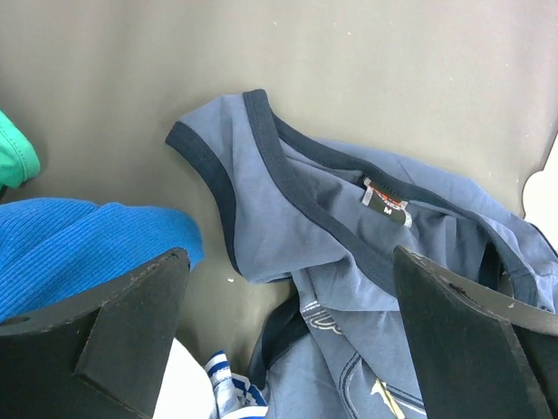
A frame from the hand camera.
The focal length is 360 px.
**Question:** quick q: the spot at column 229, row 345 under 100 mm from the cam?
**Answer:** No.

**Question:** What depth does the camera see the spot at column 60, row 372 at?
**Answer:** 69 mm.

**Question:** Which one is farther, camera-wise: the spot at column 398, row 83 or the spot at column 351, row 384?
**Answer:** The spot at column 398, row 83.

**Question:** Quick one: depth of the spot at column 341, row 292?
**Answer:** 212 mm.

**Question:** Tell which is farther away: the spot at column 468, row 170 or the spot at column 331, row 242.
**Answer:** The spot at column 468, row 170.

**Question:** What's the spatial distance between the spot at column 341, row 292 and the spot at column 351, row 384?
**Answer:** 61 mm.

